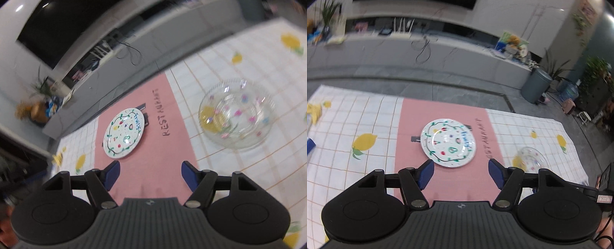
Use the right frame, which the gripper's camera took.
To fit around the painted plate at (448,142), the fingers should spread 14.4 centimeters.
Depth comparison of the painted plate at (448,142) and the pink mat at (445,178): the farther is the painted plate.
